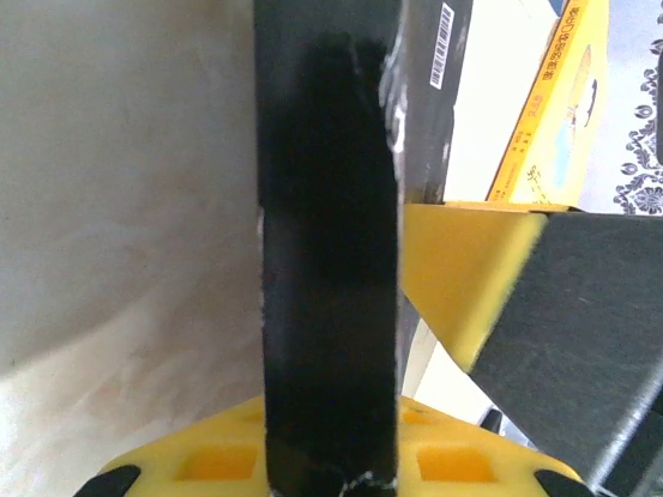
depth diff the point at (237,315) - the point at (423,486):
76 mm
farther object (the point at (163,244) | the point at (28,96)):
the point at (163,244)
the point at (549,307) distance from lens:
87 mm
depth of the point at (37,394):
95 mm
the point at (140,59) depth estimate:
93 mm
